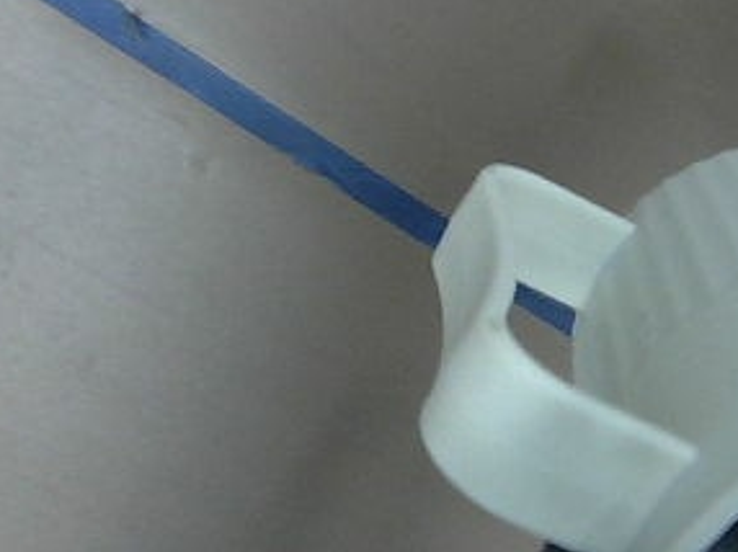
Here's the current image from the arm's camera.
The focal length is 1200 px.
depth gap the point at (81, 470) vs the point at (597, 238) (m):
0.166
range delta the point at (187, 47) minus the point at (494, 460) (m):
0.167
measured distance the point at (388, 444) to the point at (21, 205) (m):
0.123
